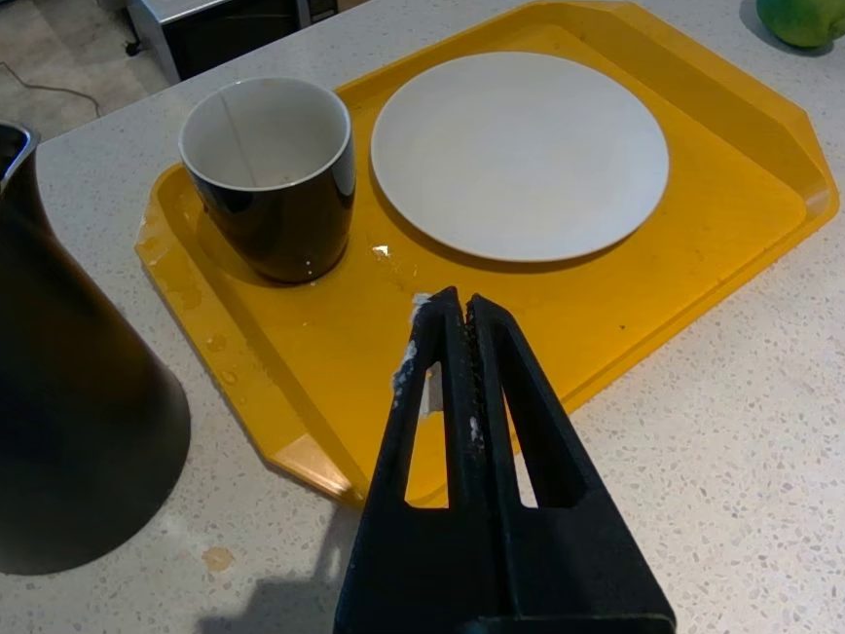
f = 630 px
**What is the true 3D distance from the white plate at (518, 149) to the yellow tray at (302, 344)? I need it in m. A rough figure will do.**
Roughly 0.21 metres in a straight line.

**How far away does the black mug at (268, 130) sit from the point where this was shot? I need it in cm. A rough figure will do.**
37 centimetres from the camera.

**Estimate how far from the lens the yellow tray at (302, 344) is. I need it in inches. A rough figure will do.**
The yellow tray at (302, 344) sits about 15 inches away.

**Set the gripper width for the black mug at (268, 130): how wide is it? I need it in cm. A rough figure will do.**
About 8 centimetres across.

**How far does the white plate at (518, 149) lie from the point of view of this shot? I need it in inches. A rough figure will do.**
About 18 inches from the camera.

